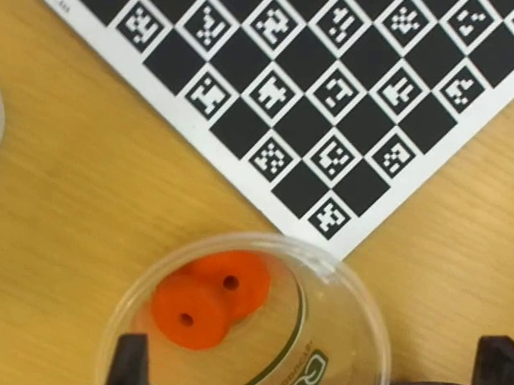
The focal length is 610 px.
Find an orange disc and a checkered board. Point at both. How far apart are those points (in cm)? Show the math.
Orange disc: pixel (190, 309), depth ≈ 27.4 cm
Checkered board: pixel (326, 75), depth ≈ 26.6 cm
Offset across the image ≈ 11.9 cm
Depth offset = 27.4 − 26.6 = 0.8 cm
Total distance = √(offset across the image² + depth offset²) = √(11.9² + 0.8²) = 11.9 cm
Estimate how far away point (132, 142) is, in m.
0.28
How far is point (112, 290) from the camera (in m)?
0.29
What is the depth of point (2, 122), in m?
0.26
